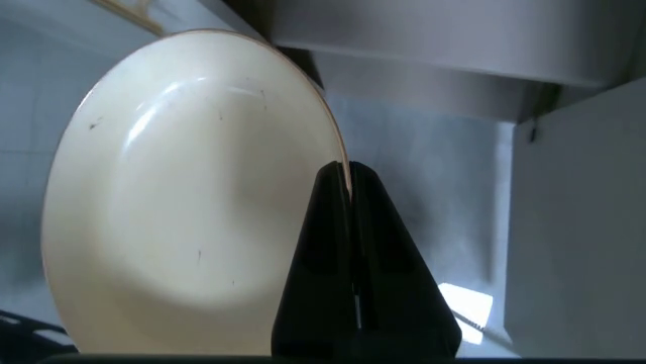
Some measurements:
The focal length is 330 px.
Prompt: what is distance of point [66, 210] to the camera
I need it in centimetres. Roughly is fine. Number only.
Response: 16

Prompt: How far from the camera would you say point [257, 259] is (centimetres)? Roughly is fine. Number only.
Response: 17

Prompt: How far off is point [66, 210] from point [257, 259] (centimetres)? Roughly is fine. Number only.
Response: 10

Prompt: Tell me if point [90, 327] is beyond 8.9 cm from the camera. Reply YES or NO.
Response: YES

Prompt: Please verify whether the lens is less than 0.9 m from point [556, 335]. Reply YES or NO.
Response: YES

